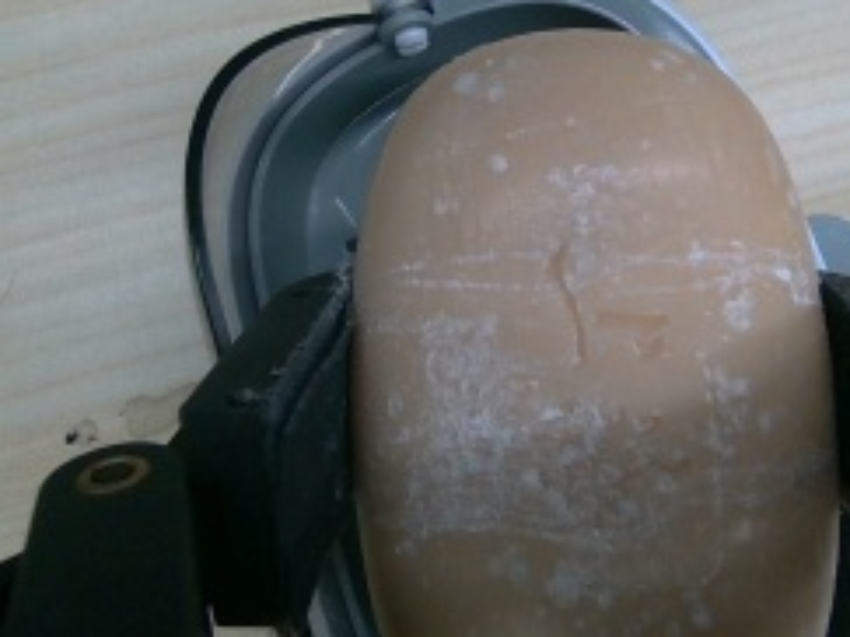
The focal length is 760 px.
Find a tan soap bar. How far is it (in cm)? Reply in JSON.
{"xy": [596, 456], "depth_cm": 7.4}
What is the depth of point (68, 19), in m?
0.162
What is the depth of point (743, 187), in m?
0.084
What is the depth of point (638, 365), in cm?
7.6
